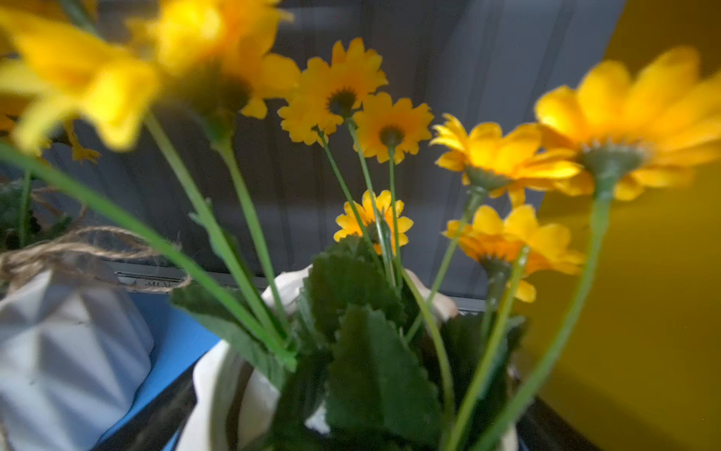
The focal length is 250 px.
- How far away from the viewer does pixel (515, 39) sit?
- 23.9 centimeters
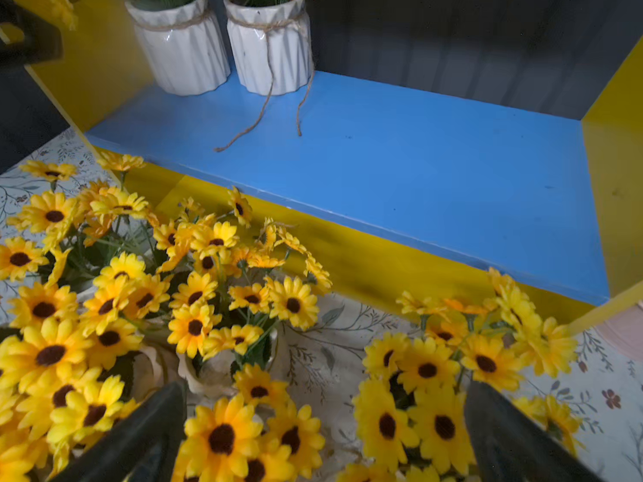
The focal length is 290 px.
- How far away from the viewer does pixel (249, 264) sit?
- 25.2 centimeters
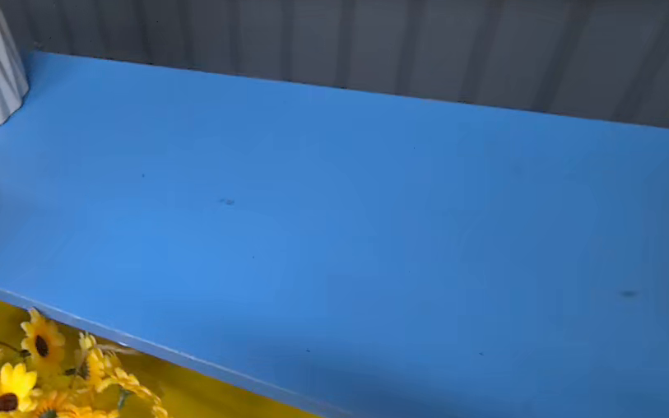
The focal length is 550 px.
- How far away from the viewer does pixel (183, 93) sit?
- 39.4 centimeters
